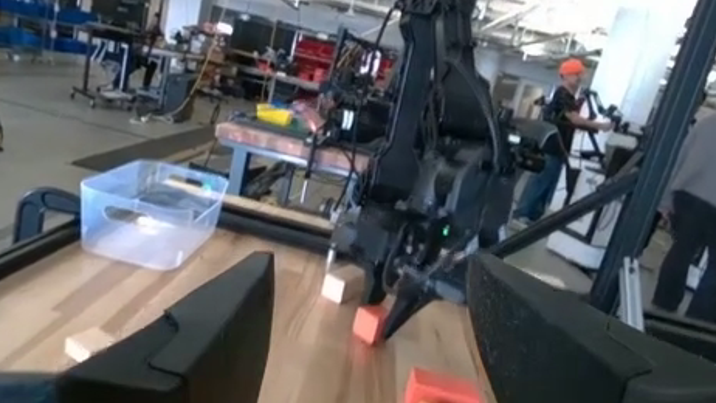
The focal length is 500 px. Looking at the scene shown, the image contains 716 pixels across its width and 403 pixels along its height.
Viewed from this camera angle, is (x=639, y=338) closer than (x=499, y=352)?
Yes

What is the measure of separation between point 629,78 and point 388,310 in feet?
13.111

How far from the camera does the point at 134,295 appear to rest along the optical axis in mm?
525

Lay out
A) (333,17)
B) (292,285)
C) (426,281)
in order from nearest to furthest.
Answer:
(426,281) < (292,285) < (333,17)

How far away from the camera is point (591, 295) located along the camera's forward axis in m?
0.780

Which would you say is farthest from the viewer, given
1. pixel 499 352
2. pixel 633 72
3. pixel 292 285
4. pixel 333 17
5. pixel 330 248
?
pixel 333 17

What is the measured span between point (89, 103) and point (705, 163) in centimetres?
544.7

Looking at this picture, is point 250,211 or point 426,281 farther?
point 250,211

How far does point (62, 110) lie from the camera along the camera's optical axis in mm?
4820

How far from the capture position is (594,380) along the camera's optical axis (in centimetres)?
6.8

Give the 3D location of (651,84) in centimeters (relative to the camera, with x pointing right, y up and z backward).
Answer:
(221.8, 88.8, -386.7)

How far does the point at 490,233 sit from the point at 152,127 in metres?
4.905

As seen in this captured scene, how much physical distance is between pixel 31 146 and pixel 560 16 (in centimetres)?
458.5

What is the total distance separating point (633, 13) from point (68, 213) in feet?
14.213

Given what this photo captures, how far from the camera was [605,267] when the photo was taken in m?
0.758

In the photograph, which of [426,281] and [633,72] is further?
[633,72]

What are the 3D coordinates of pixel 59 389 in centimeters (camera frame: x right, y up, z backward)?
(-2.1, -1.3, -3.4)

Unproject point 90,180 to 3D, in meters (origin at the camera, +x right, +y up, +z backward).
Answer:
(-0.326, 0.025, -0.593)

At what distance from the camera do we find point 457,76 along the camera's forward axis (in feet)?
1.776

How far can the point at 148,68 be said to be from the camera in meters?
5.190

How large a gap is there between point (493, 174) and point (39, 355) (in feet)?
1.482

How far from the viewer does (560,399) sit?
76mm

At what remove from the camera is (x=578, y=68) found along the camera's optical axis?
392.8 cm
